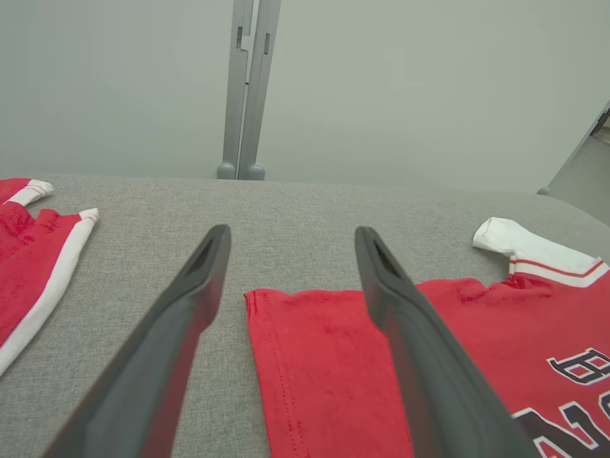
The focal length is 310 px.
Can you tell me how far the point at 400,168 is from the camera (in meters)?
0.82

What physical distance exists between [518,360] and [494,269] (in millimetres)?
115

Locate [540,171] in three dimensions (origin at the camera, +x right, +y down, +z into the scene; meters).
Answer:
(0.733, -0.180, 0.991)

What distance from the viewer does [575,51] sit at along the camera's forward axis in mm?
740

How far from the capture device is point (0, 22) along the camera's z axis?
0.41 m

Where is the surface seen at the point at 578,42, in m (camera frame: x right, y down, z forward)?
(0.650, -0.441, 0.729)

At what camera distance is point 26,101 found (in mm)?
492

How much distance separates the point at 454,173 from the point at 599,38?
452 mm

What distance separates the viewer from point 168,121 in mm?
585

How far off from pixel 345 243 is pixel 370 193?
14.7cm

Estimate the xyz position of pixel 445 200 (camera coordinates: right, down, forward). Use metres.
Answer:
(0.206, -0.043, 0.470)

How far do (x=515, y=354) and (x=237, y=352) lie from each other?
0.688ft

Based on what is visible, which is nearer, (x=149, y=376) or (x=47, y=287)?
(x=149, y=376)

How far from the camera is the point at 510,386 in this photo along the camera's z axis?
8.80 inches

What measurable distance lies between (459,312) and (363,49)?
21.17 inches

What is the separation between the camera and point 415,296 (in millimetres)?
77

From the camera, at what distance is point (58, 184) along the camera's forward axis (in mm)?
298

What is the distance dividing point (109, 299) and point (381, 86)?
64.8 cm

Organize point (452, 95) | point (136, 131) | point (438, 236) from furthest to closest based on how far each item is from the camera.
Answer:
point (452, 95)
point (136, 131)
point (438, 236)

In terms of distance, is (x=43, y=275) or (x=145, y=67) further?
(x=145, y=67)

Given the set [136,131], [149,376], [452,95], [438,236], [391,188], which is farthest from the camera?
[452,95]

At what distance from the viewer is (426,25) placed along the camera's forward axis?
1.980 ft
